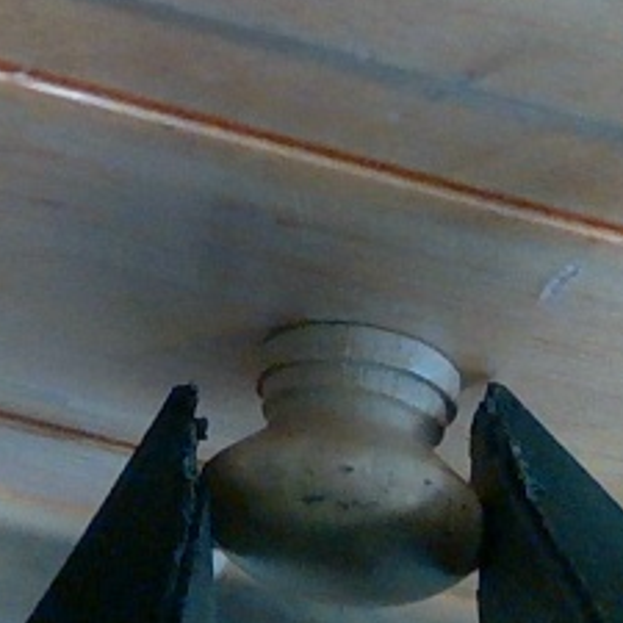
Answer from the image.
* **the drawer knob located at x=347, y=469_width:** 1.9 cm
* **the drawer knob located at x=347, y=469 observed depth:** 8.4 cm
